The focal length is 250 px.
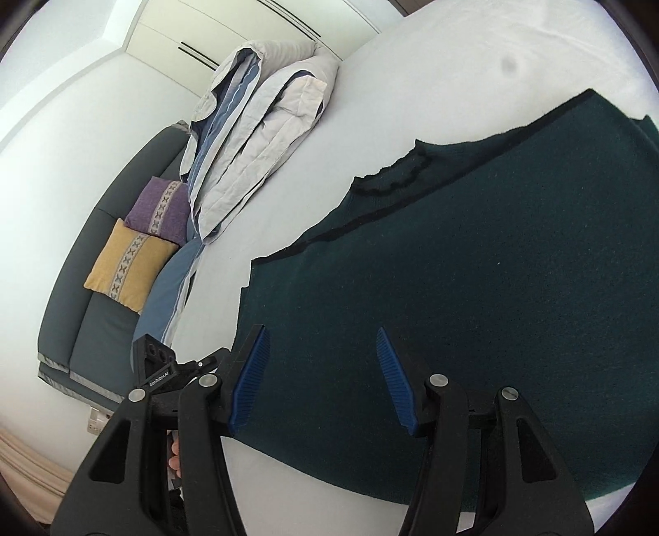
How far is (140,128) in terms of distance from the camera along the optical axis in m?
1.45

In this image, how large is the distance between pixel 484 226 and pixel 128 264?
4.307 feet

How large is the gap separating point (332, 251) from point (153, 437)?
0.23m

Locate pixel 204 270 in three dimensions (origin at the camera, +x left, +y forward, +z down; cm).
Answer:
(38.1, 76.1, 1.5)

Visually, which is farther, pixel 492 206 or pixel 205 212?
pixel 205 212

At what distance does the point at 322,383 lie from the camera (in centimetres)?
18.5

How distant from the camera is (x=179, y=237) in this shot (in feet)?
3.83

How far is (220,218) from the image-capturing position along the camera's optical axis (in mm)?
780

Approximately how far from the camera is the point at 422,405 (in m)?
0.07

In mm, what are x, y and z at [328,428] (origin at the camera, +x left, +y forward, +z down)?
(-4, 160, 119)

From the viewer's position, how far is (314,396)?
7.22 inches

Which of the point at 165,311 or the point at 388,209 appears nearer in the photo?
the point at 388,209

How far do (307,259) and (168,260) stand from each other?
111.9 centimetres

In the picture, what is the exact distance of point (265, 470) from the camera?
0.18 meters

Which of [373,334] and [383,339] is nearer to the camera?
[383,339]

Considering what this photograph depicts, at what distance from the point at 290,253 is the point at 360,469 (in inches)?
9.96

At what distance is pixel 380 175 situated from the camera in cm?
26.0

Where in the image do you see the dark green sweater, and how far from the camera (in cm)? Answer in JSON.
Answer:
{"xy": [473, 289], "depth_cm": 13.1}
